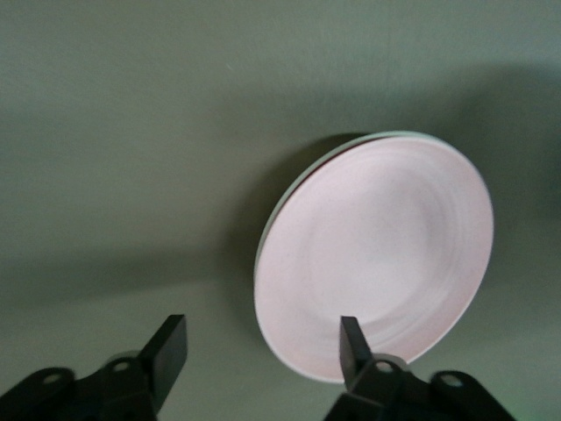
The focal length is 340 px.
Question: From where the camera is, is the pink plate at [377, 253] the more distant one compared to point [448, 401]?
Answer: yep

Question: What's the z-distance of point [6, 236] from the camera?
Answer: 20.0 centimeters

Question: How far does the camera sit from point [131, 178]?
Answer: 21.0 centimeters

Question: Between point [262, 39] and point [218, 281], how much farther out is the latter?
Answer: 4.3 centimeters

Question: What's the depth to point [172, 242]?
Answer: 22.9 centimeters

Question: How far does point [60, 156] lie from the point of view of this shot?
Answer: 19.5 centimeters

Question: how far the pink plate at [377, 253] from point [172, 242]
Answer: 15.2 centimeters

